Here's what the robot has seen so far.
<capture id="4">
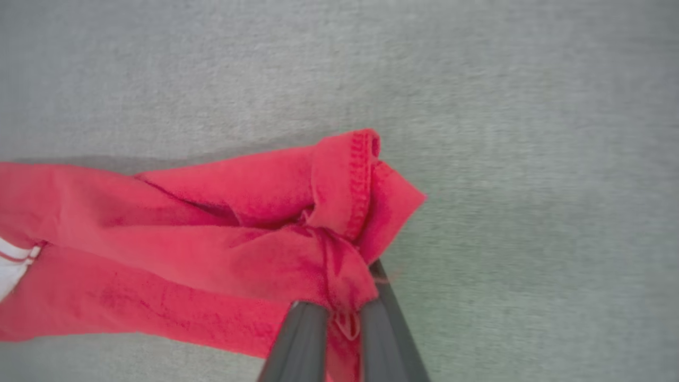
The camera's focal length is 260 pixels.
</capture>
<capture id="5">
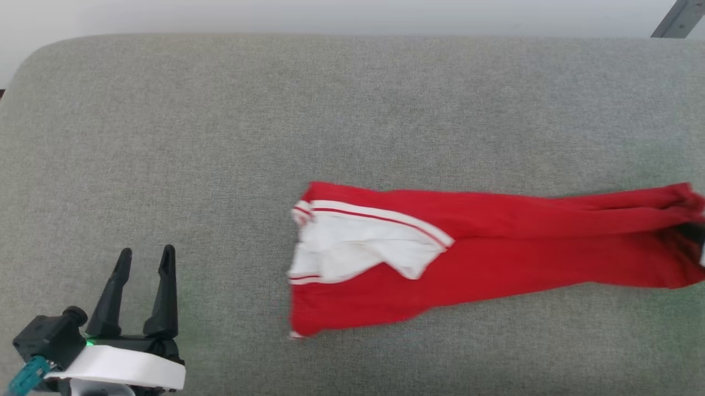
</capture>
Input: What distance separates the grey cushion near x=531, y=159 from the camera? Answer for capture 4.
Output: approximately 14.8 centimeters
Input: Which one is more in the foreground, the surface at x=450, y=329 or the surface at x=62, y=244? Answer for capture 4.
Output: the surface at x=450, y=329
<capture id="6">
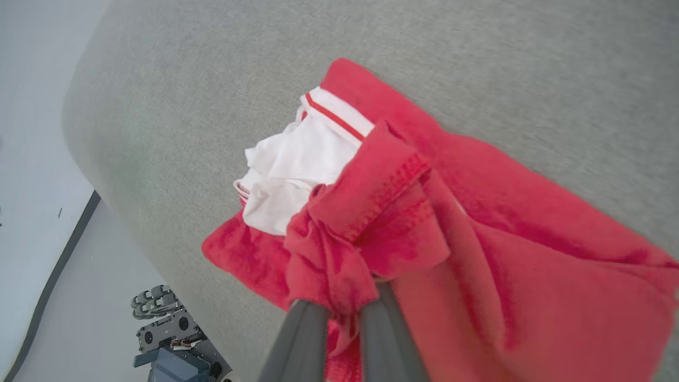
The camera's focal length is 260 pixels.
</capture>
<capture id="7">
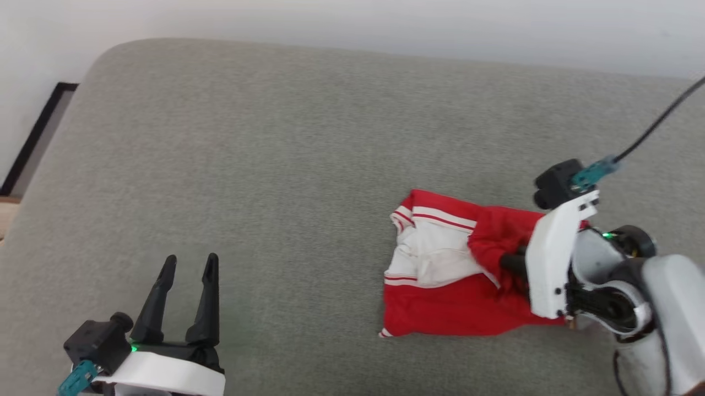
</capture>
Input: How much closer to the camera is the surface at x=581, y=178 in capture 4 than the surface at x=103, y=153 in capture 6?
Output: 18.2 centimeters
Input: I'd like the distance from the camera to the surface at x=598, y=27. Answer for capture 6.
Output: approximately 14.5 centimeters
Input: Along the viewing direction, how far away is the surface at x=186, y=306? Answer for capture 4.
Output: approximately 16.2 centimeters
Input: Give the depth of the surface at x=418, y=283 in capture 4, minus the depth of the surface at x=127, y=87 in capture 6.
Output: -15.6 centimeters
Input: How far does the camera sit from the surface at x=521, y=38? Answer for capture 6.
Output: approximately 15.8 centimeters
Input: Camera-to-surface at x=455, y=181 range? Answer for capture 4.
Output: approximately 15.3 centimeters
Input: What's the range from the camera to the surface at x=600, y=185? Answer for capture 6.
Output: approximately 13.2 centimeters
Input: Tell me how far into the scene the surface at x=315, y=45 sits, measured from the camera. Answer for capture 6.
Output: approximately 21.0 centimeters
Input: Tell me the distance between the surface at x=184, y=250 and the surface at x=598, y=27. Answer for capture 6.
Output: approximately 35.2 centimeters
